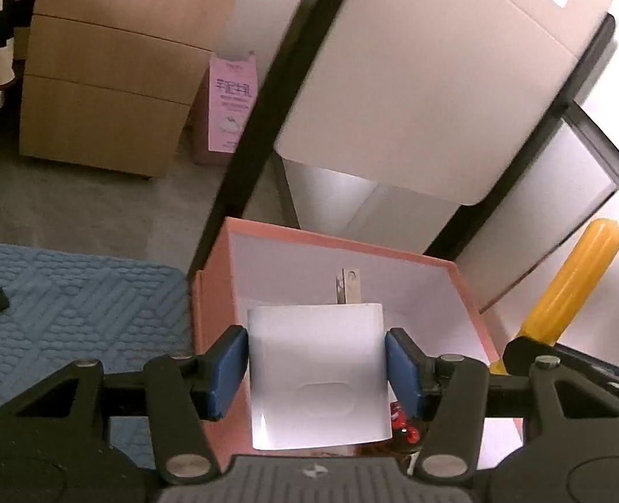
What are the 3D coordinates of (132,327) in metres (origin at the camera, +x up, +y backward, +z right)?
(-0.076, -0.402, -0.176)

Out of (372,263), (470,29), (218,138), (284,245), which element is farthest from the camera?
(218,138)

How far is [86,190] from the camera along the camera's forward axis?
972mm

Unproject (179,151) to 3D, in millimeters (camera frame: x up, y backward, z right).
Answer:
(289, -1202, -380)

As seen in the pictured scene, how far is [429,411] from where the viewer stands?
0.101 metres

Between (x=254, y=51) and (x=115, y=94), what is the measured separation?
1.875ft

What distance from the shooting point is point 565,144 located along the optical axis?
17.47 inches

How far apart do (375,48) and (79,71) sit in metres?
0.724

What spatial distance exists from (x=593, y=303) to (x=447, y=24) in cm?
33.5

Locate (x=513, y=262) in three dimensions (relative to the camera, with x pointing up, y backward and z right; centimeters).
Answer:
(-1.6, -50.3, 25.7)

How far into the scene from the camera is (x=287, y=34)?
326mm

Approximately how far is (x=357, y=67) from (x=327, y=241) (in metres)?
0.184

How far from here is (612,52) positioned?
1.295 ft

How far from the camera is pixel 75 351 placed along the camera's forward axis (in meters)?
0.358

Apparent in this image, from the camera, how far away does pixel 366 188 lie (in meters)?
0.877

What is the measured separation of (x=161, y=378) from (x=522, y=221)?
19.90 inches

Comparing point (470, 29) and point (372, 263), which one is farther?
point (372, 263)

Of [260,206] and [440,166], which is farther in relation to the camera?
[260,206]

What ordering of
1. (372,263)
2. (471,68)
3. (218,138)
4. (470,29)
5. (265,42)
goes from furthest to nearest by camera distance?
(265,42), (218,138), (372,263), (471,68), (470,29)

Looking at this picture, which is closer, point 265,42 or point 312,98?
point 312,98

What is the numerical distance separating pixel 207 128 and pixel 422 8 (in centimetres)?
91.0

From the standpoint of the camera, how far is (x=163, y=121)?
0.931m

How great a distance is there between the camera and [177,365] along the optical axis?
100 mm
